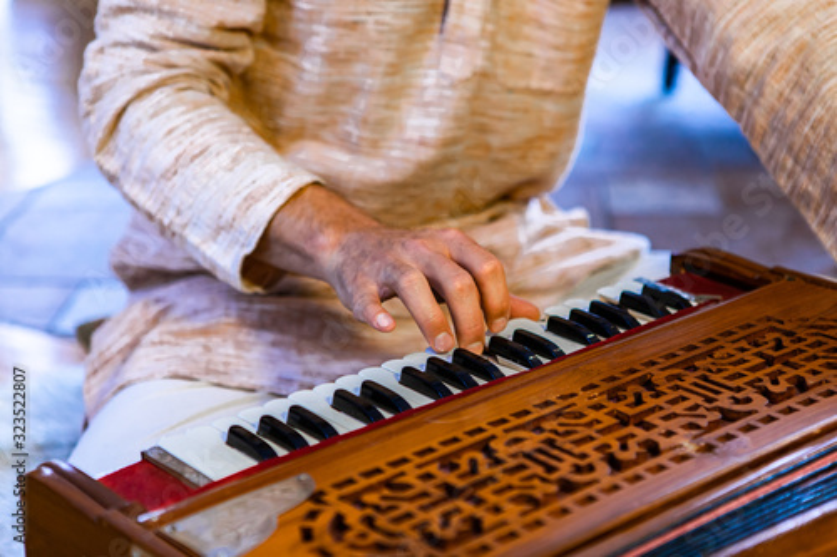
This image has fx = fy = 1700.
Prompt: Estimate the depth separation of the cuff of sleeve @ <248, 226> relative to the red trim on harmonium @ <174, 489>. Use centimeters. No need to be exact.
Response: roughly 33 centimeters

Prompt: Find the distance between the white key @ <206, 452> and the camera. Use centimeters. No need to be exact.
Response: roughly 122 centimeters

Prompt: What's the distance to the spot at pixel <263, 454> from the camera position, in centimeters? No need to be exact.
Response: roughly 121 centimeters

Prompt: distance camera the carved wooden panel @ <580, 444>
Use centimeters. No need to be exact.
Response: roughly 119 centimeters

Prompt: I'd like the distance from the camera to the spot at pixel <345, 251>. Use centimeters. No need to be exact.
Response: roughly 144 centimeters

